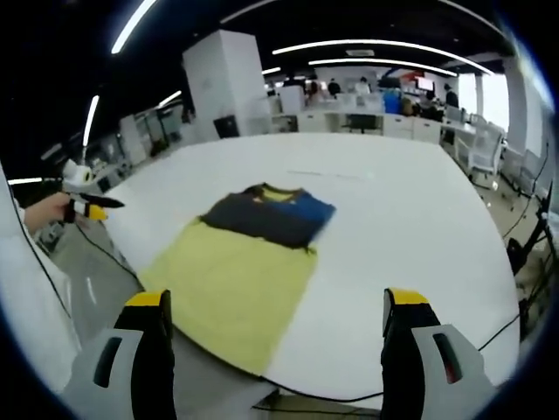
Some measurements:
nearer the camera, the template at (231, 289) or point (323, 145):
The template at (231, 289).
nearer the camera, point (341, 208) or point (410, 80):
Point (341, 208).
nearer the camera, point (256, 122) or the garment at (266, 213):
The garment at (266, 213).
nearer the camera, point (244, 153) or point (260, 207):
Point (260, 207).
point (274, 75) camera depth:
5.92 m.
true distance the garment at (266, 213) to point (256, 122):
3.11 m.
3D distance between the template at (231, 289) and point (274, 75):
7.82 m.
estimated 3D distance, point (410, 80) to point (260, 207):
9.18 m.
